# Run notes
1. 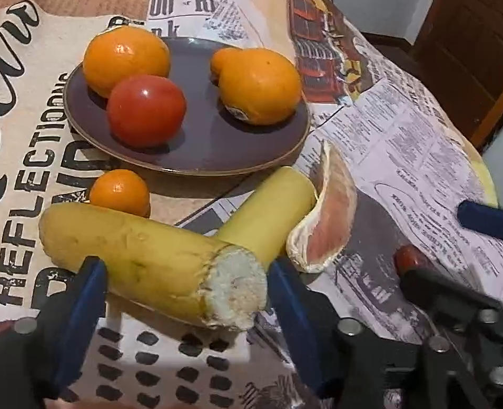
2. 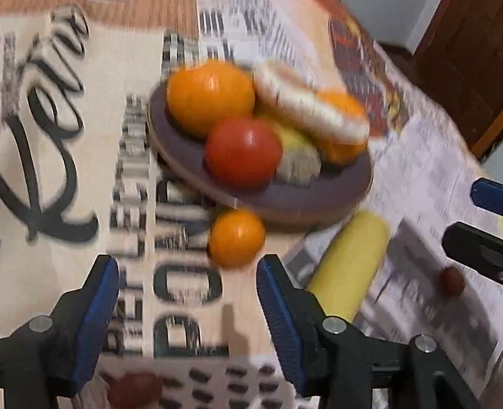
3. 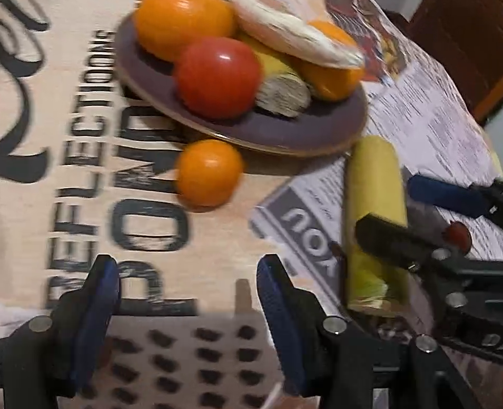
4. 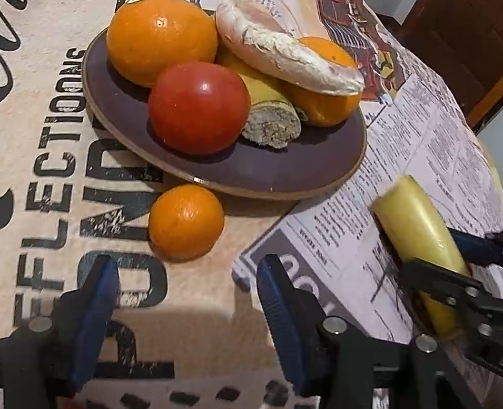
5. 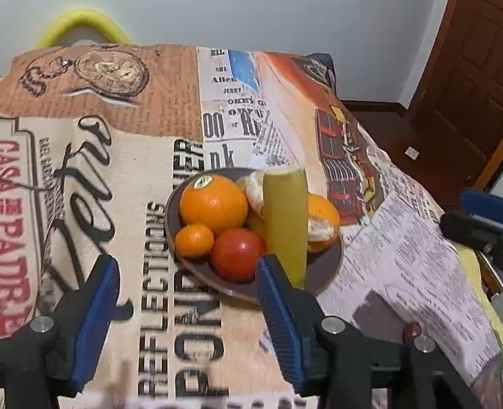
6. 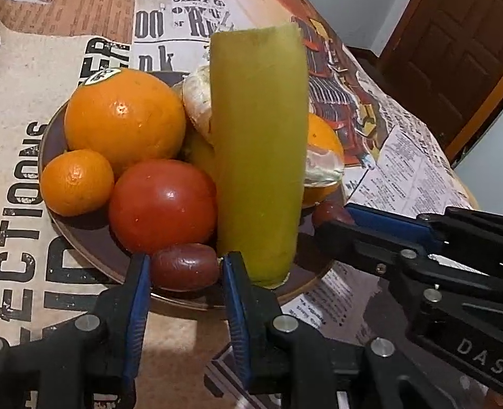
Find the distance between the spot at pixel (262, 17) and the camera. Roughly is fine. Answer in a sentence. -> The spot at pixel (262, 17) has a depth from the camera of 348 mm.
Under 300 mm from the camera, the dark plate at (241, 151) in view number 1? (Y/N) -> Y
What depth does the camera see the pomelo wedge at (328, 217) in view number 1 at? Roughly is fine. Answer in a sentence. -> The range from the camera to the pomelo wedge at (328, 217) in view number 1 is 173 mm.
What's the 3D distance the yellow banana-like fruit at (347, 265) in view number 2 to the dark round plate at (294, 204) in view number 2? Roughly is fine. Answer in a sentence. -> Measured point to point, the yellow banana-like fruit at (347, 265) in view number 2 and the dark round plate at (294, 204) in view number 2 are 57 mm apart.
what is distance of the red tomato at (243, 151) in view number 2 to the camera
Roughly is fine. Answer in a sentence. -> The distance from the camera to the red tomato at (243, 151) in view number 2 comes out to 194 mm.
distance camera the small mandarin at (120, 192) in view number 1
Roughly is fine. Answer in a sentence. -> The distance from the camera to the small mandarin at (120, 192) in view number 1 comes out to 160 mm.
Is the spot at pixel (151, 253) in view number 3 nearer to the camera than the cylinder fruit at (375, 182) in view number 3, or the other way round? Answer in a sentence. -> Checking the cylinder fruit at (375, 182) in view number 3 against the spot at pixel (151, 253) in view number 3, the one with less depth is the spot at pixel (151, 253) in view number 3.
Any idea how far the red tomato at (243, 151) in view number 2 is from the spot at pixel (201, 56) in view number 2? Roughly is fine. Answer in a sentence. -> A straight line from the red tomato at (243, 151) in view number 2 to the spot at pixel (201, 56) in view number 2 would be 188 mm long.
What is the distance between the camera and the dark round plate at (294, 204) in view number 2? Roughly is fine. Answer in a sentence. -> From where the picture was taken, the dark round plate at (294, 204) in view number 2 is about 223 mm away.
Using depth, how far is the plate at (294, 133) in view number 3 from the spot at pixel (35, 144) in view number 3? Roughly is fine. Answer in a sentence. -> The plate at (294, 133) in view number 3 and the spot at pixel (35, 144) in view number 3 are 156 mm apart.
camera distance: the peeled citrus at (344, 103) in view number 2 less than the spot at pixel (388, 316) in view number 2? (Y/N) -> N
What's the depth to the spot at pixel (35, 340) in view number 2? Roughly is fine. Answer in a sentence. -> Measured from the camera, the spot at pixel (35, 340) in view number 2 is 61 mm away.
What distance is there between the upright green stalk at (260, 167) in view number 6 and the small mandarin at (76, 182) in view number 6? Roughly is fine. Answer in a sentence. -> As the crow flies, the upright green stalk at (260, 167) in view number 6 to the small mandarin at (76, 182) in view number 6 is 74 mm.
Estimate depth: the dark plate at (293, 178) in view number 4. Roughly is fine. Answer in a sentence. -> The dark plate at (293, 178) in view number 4 sits 175 mm from the camera.
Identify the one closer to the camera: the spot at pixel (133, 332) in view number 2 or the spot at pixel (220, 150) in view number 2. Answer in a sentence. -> For the spot at pixel (133, 332) in view number 2 versus the spot at pixel (220, 150) in view number 2, closer to the camera is the spot at pixel (133, 332) in view number 2.
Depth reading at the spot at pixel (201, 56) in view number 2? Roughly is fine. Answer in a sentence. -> From the look of it, the spot at pixel (201, 56) in view number 2 is 323 mm from the camera.
